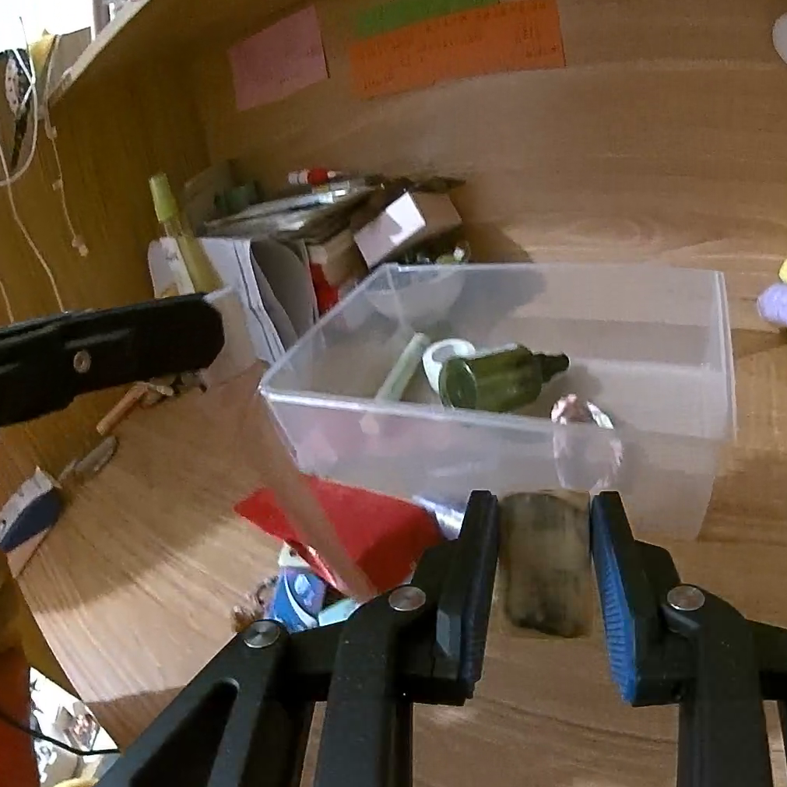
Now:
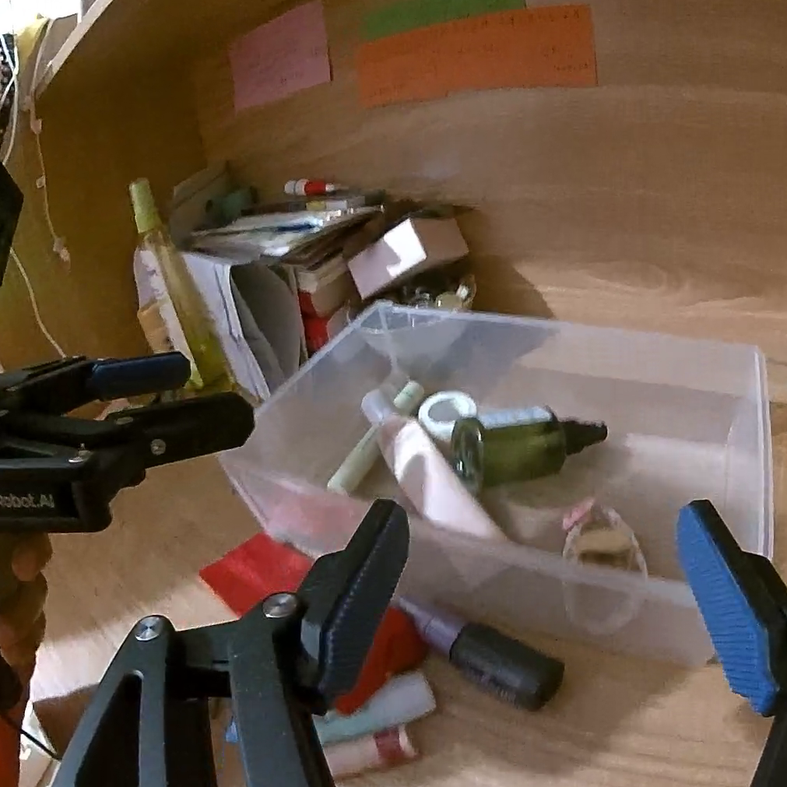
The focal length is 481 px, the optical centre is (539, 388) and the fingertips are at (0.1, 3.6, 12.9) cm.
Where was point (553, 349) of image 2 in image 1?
[540, 296]
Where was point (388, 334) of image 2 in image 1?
[395, 294]
